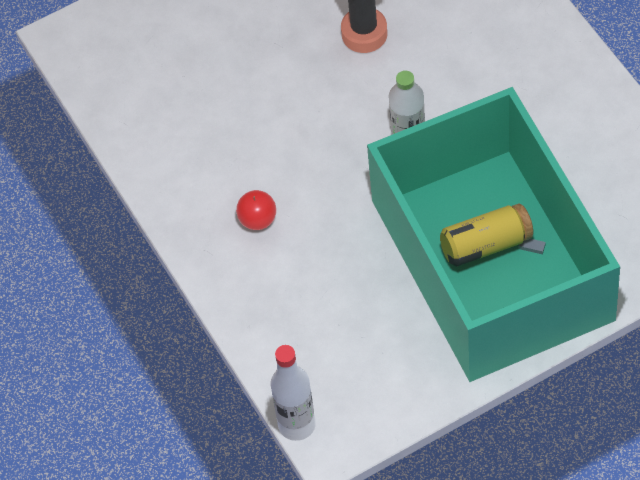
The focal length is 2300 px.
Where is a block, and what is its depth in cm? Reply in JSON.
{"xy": [533, 246], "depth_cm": 376.7}
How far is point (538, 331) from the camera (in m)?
3.62
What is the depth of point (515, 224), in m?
3.72
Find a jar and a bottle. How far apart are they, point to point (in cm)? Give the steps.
Jar: pixel (486, 234), depth ≈ 371.0 cm
Bottle: pixel (406, 103), depth ≈ 379.4 cm
Difference in the image plane ≈ 25.0 cm
Depth difference = 379.4 − 371.0 = 8.4 cm
Straight-line distance = √(difference in the image plane² + depth difference²) = √(25.0² + 8.4²) = 26.4 cm
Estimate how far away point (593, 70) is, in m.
3.96
